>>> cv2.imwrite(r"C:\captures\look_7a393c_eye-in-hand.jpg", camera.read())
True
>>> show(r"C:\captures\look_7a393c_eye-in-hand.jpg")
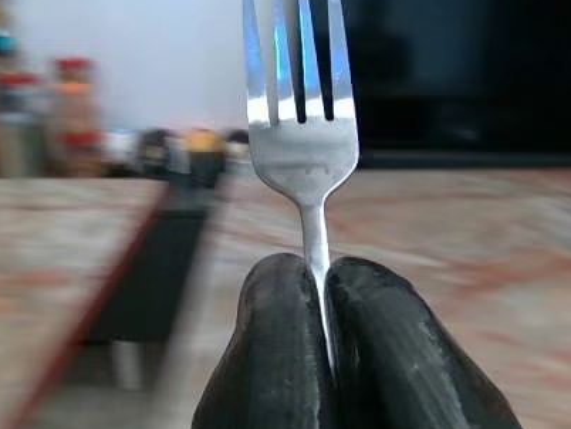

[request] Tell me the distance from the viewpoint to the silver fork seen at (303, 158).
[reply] 4.8 in
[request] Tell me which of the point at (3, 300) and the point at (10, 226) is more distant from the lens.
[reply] the point at (10, 226)
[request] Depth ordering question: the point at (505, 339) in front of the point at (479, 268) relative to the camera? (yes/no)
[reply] yes
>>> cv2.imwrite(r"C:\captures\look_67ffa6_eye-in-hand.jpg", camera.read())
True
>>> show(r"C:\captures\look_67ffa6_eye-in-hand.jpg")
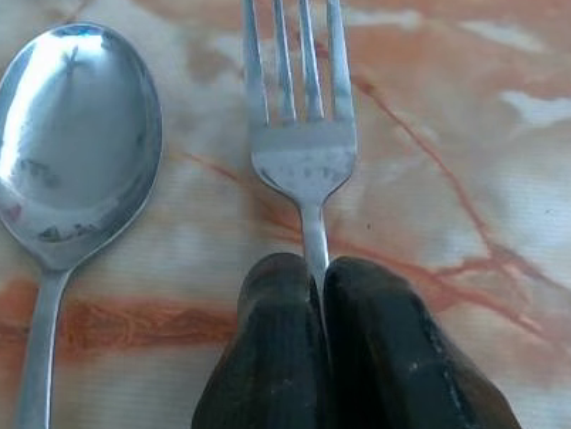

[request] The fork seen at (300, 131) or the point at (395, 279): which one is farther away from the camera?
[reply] the fork seen at (300, 131)
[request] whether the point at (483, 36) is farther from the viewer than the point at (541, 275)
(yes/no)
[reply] yes
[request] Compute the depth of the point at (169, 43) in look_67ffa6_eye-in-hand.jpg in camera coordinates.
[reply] 6.7 in
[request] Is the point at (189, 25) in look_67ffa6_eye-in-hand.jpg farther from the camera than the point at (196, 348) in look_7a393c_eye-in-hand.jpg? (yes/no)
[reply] no
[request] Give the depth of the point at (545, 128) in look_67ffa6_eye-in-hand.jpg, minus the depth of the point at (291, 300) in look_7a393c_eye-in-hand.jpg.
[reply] 3.2 in
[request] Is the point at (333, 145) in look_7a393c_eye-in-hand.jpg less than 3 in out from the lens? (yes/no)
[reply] no
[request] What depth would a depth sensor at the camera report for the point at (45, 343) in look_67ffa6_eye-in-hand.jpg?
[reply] 4.2 in
